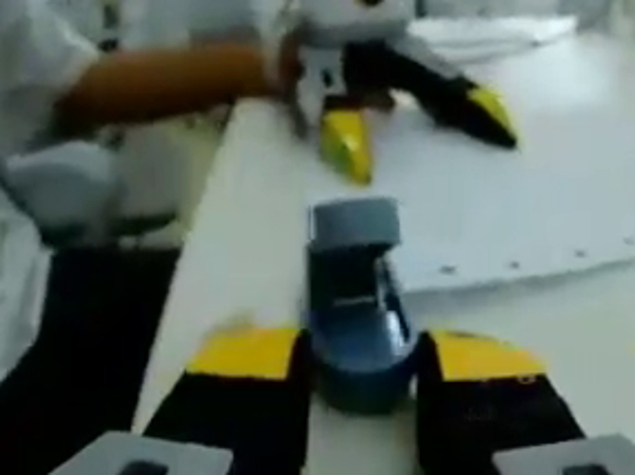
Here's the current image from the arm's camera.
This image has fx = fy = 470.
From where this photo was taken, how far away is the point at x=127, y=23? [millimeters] Roughly 2694 millimeters
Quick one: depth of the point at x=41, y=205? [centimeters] Roughly 51.3 centimeters
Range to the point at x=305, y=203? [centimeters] Roughly 23.2 centimeters
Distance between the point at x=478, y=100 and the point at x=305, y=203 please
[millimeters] Roughly 135 millimeters
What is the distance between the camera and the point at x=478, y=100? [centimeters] Roughly 27.6 centimeters
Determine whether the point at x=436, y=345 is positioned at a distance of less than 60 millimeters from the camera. No
